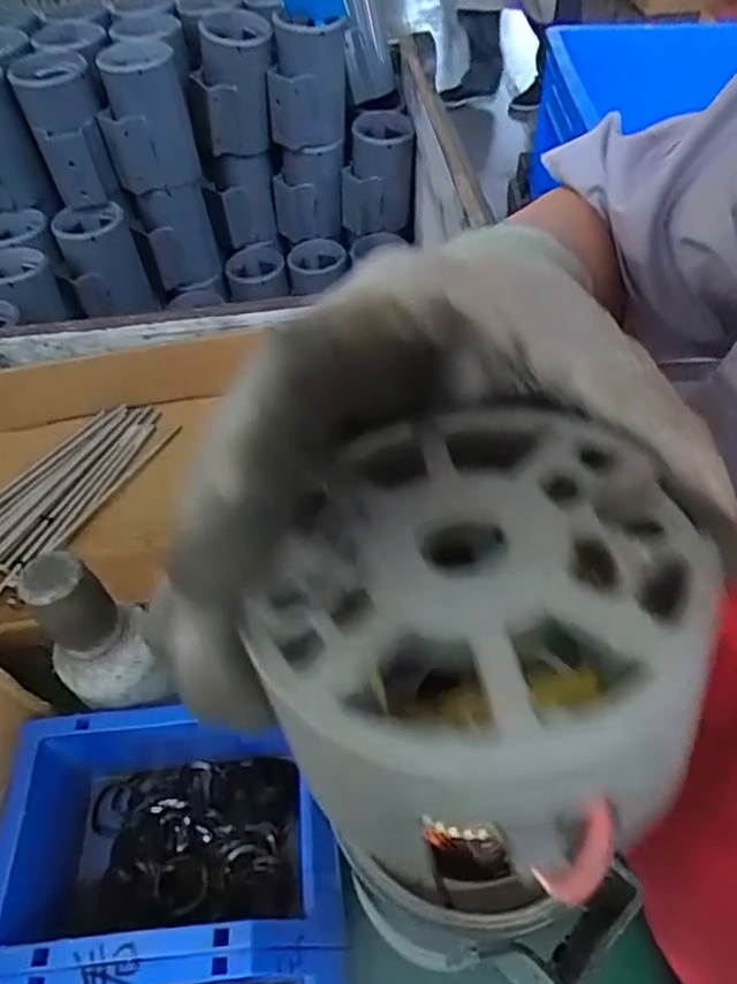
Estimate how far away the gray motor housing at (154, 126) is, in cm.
74.9
